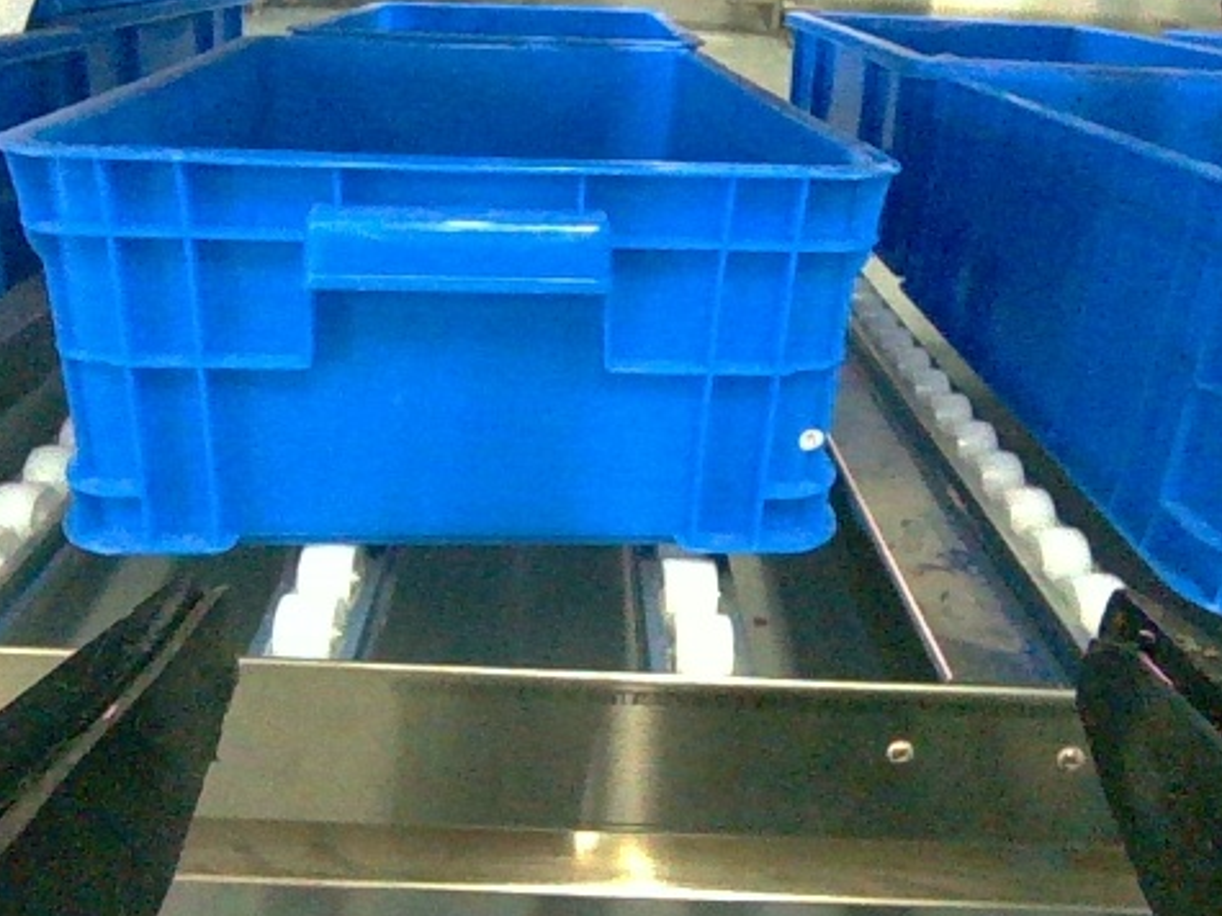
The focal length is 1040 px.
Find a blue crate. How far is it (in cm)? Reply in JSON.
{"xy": [389, 292], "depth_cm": 36.7}
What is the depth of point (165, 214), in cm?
35.1
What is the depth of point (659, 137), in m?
0.768
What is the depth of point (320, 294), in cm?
36.6
